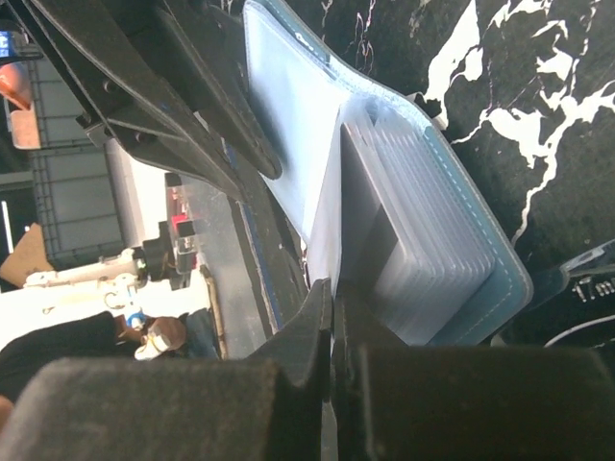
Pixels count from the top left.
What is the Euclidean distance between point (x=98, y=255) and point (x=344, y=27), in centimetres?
~226.8 cm
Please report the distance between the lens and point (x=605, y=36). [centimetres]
It's roughly 7.7 cm from the lens.
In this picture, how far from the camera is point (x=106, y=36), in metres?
Close to 0.171 m.
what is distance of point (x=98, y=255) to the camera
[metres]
2.165 m from the camera.
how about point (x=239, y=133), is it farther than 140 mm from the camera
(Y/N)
Y
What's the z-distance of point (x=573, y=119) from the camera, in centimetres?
I'd say 8.6 cm.
